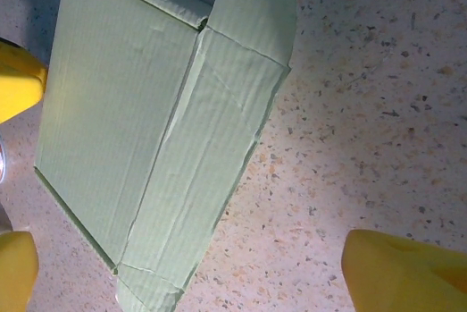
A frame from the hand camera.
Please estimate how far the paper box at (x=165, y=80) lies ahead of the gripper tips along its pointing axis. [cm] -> 7.6cm
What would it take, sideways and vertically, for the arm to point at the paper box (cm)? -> left 0.9cm, then up 2.0cm
